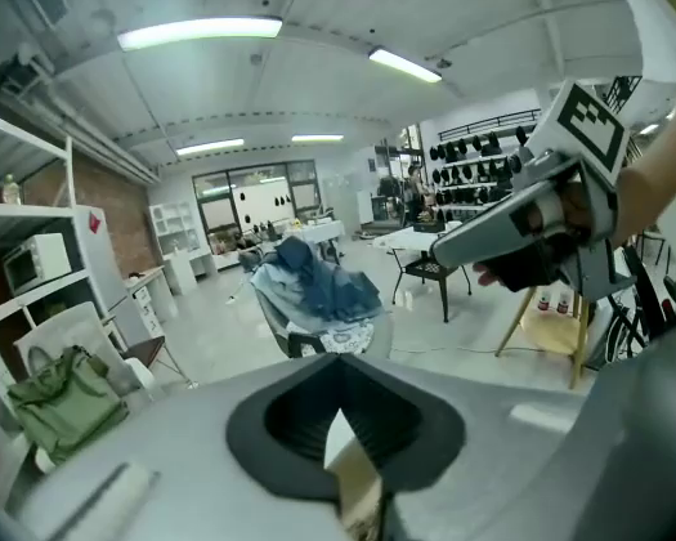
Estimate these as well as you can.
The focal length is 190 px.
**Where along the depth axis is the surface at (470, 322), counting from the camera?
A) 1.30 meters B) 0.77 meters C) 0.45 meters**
A

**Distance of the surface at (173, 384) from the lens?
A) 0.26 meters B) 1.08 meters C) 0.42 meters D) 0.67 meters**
B

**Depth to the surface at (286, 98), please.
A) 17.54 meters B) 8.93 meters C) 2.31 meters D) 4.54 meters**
C

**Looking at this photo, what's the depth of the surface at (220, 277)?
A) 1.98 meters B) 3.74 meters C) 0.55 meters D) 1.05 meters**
B

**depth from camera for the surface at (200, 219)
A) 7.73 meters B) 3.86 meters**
B

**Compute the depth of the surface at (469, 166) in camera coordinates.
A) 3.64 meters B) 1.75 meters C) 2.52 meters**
C

